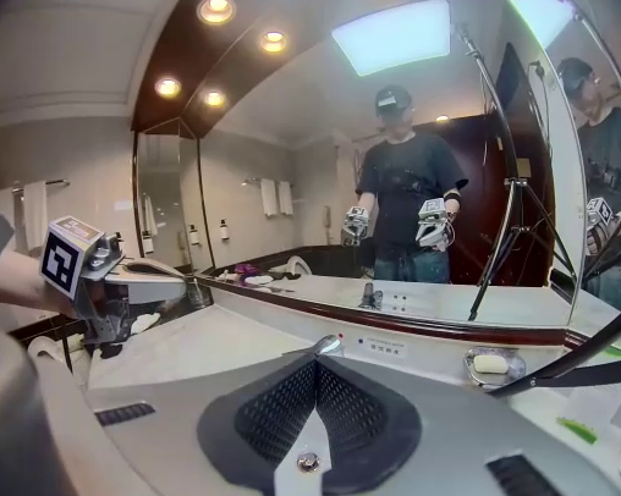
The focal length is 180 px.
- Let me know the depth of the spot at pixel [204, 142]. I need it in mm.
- approx. 1333 mm
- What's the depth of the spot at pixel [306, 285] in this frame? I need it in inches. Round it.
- approx. 42 in
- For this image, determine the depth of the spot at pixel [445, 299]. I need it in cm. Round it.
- approx. 59 cm
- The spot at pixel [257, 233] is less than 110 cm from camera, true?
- nope
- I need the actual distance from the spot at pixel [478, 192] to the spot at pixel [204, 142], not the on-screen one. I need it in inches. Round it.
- approx. 85 in
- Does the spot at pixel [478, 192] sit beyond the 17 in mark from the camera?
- yep
